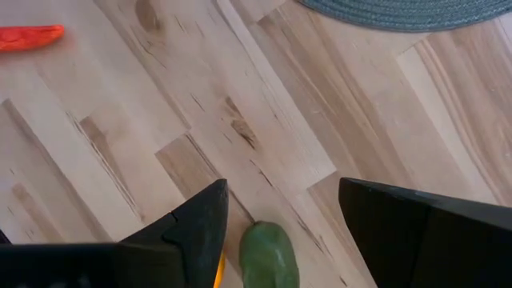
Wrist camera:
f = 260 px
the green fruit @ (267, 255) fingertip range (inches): 4.5
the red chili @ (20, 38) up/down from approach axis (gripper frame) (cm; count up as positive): 6.3
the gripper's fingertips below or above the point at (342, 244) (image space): above
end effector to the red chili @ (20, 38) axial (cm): 14.4
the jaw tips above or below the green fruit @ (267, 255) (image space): above
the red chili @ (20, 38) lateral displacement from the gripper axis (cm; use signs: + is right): -21.9
